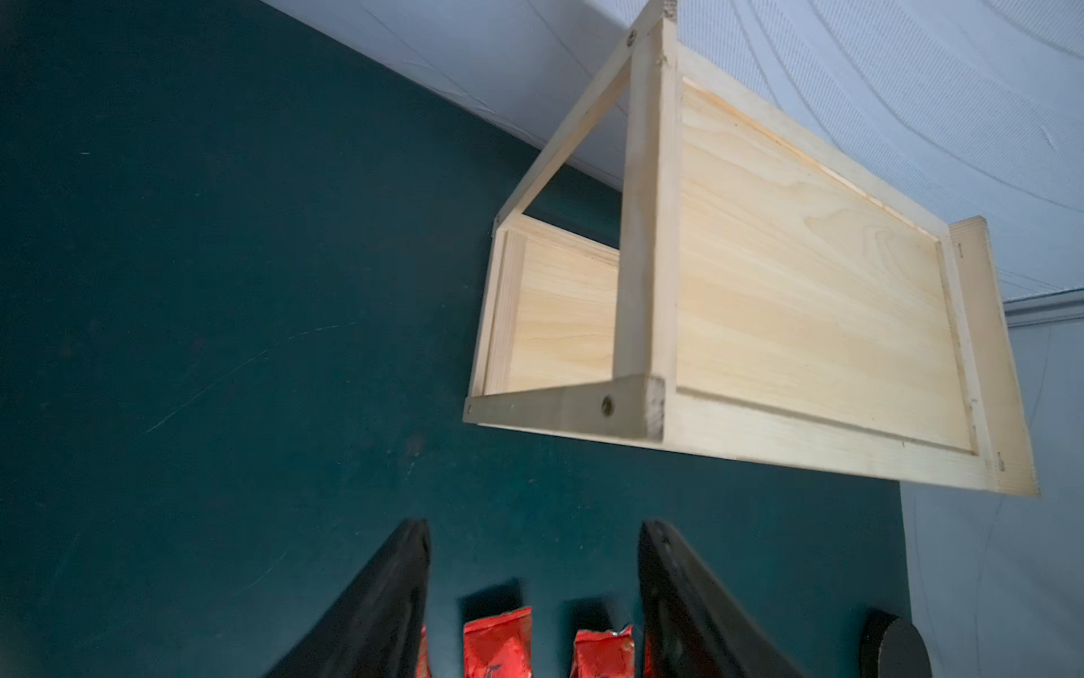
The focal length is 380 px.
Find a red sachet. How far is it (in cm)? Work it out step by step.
Pixel: (494, 637)
Edges: (464, 643), (530, 642)
Apparent size = √((530 − 464)² + (643 − 642)²) = 66 px
Real size ≈ 5.1 cm
Distance from the camera = focal length × real size / apparent size = 380 × 5.1 / 66 = 29.4 cm
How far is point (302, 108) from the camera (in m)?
0.315
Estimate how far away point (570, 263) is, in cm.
37.1
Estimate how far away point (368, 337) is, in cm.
30.3
